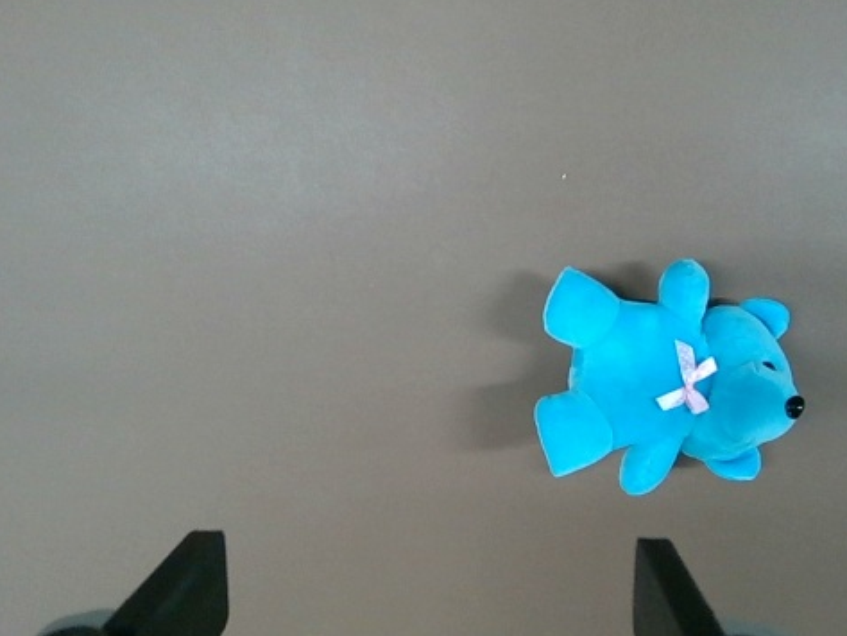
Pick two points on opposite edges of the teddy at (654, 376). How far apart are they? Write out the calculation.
Physical span ~ 16.6 cm
Opposite edges: (567, 383), (789, 366)
Span in the image = sqrt((789 - 567)**2 + (383 - 366)**2) = 223 px
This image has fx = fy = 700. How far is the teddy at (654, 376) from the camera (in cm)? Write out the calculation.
Depth = focal length * physical span / span in the image = 700 * 16.6 / 223 = 52.1 cm
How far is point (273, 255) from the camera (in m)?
0.54
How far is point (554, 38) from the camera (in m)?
0.51
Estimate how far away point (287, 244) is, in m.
0.54
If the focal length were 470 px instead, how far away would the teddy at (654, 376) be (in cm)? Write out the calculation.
Depth = focal length * physical span / span in the image = 470 * 16.6 / 223 = 35.0 cm
